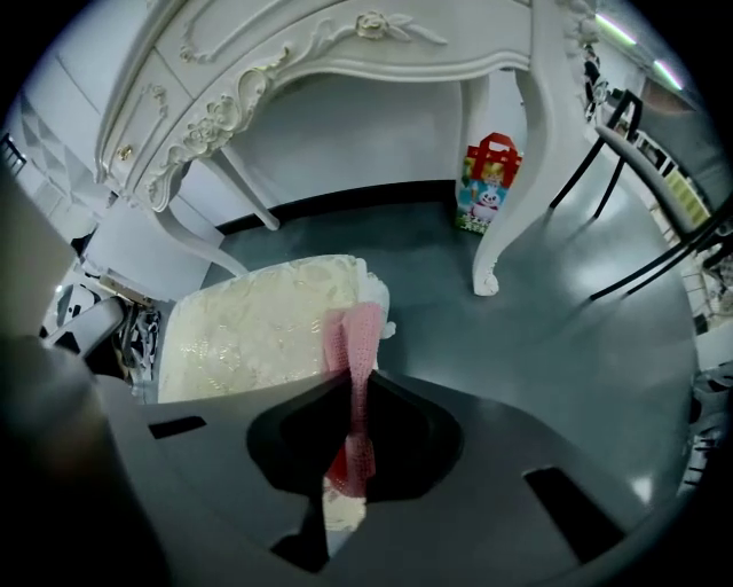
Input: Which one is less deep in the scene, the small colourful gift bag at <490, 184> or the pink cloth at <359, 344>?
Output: the pink cloth
